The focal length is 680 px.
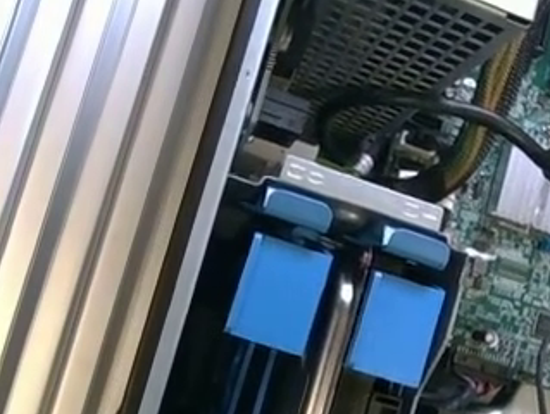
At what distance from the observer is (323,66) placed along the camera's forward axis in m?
0.24

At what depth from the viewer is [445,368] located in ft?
1.02

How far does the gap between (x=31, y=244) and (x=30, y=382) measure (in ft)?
0.21

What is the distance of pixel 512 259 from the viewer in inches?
12.87

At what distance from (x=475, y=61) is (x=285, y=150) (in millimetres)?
63

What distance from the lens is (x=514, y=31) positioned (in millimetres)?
185

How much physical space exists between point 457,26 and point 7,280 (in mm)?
224

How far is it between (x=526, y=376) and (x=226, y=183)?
0.22 metres

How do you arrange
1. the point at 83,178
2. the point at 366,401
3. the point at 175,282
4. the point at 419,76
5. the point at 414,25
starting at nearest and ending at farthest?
1. the point at 175,282
2. the point at 366,401
3. the point at 414,25
4. the point at 419,76
5. the point at 83,178

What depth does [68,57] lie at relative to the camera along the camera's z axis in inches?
13.01

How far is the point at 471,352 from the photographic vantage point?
31.5cm

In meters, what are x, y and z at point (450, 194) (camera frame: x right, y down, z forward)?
(0.066, -0.005, 0.255)

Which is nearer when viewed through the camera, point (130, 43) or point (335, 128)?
point (335, 128)

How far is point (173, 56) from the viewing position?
33.8 cm

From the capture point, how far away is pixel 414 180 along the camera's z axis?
25.3 centimetres

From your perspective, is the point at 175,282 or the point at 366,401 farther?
the point at 366,401

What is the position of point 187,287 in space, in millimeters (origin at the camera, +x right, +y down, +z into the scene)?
(-20, 18, 152)

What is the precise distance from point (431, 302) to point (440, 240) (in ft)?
0.05

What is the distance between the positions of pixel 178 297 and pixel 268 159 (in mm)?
57

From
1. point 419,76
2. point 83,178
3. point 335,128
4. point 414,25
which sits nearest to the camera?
point 414,25

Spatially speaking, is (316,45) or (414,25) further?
(316,45)

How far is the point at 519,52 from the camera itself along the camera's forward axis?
0.25 metres

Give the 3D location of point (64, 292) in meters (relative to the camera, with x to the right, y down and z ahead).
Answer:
(-0.097, 0.040, 0.314)
